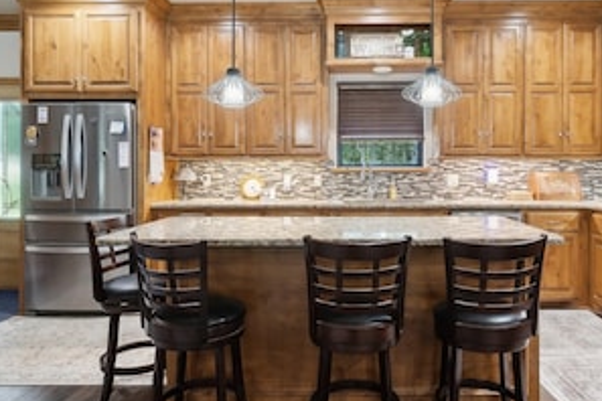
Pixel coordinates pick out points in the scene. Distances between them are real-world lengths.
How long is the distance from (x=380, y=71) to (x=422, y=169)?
103 centimetres

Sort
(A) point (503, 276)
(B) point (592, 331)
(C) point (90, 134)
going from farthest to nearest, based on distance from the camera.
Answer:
1. (C) point (90, 134)
2. (B) point (592, 331)
3. (A) point (503, 276)

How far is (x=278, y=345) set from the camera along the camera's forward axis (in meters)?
2.86

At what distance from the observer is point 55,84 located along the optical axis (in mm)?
4831

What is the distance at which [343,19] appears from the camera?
4.86 meters

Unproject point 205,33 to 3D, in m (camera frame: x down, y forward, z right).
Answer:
(-1.67, 5.16, -0.92)

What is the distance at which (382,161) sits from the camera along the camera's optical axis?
5.09 meters

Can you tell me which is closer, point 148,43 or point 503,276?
point 503,276

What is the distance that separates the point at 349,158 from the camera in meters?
5.11

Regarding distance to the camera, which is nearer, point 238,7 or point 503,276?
point 503,276

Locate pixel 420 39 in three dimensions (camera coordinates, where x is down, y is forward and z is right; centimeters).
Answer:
(-157, 487, 117)

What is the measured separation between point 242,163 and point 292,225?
8.52 ft

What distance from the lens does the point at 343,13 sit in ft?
15.8

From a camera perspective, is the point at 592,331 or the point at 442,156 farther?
the point at 442,156

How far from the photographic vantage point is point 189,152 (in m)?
5.26

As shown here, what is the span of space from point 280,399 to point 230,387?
0.29 metres

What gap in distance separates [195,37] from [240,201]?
1682 millimetres

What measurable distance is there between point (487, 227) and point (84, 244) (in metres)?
3.50

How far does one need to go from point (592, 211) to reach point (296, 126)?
282 centimetres

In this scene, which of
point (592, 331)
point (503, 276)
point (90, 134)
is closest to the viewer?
point (503, 276)

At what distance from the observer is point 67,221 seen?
4.76 m

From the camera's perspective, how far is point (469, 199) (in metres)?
5.04

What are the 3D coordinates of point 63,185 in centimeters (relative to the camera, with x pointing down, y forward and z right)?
(-16, 478, -203)
